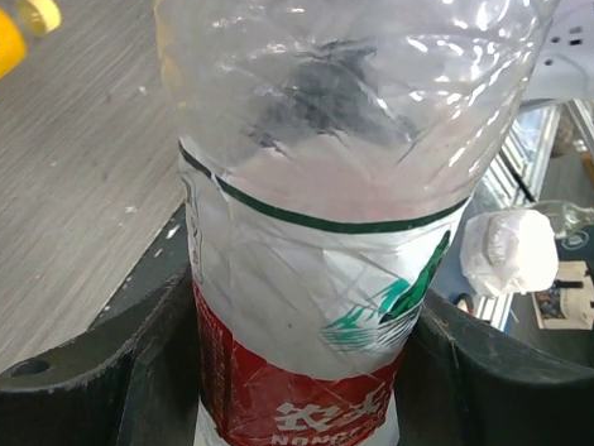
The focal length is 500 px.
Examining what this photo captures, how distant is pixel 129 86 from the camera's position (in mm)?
463

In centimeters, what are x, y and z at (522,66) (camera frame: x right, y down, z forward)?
(3.1, -2.2, 6.7)

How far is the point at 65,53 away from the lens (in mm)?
428

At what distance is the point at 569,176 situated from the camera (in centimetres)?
336.9

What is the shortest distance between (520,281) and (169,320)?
728mm

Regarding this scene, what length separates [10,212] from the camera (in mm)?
389

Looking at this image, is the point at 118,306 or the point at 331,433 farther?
the point at 118,306

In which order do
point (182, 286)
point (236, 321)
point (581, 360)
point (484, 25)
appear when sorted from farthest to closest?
point (581, 360) > point (182, 286) > point (236, 321) > point (484, 25)

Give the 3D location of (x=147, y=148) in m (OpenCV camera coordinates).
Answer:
(-0.141, -0.070, 0.469)

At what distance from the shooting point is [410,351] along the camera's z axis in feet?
0.355

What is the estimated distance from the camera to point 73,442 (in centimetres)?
6.2

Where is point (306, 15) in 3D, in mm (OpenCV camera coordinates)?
(1, -26, 61)

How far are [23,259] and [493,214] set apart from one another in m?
0.660

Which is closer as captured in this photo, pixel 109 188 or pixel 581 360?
pixel 109 188

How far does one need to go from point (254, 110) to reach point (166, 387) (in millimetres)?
62

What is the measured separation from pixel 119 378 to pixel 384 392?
0.199 ft

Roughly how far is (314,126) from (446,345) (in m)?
0.045

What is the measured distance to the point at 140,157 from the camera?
464 mm

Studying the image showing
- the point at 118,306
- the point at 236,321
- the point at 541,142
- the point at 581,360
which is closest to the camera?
the point at 236,321

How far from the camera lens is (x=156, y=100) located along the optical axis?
0.479m

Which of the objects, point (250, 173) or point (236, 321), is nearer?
point (250, 173)

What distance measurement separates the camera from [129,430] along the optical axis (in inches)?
3.16

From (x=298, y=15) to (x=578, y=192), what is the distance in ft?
12.897
